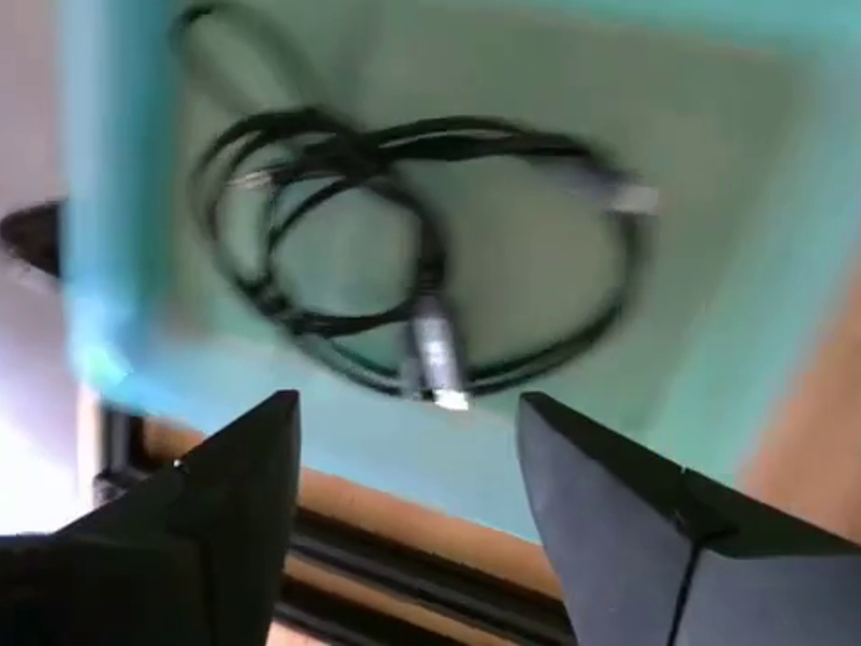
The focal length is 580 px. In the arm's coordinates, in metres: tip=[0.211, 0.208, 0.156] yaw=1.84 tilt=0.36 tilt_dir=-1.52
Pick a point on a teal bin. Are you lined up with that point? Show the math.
Teal bin: at (752, 99)
Spot straight below the gripper: (513, 283)
Offset right in the picture ≈ 0.079 m
Offset up in the picture ≈ 0.072 m
Picture right, in the arm's axes = (cos(yaw), sin(yaw)) = (cos(1.84), sin(1.84)) = (-0.266, 0.964)
Picture up, in the arm's axes = (-sin(yaw), cos(yaw)) = (-0.964, -0.266)
Move = offset right × picture right + offset up × picture up = 0.079 × (-0.266, 0.964) + 0.072 × (-0.964, -0.266) = (-0.090, 0.057) m
Goal = tip + move = (0.211, 0.208) + (-0.090, 0.057) = (0.121, 0.265) m
Distance to move = √((-0.090)² + 0.057²) = 0.107 m
Lined up (within 0.02 m)? 0.107 ≥ 0.02, so no
